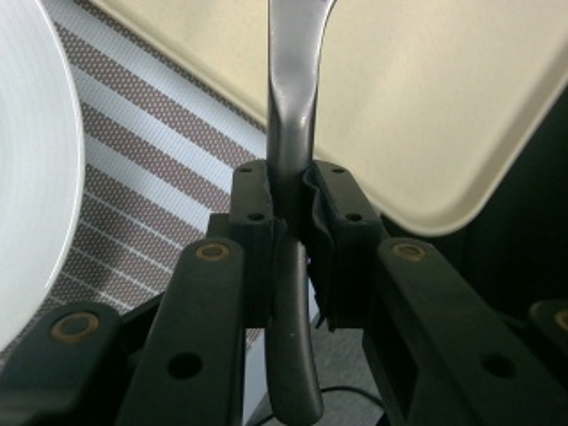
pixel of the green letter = No green letter in view
depth reading for the spot at pixel 327,75 = 0.192 metres
metal handle position in the image = 291,134
the spot at pixel 107,318 range from camera = 0.060 metres
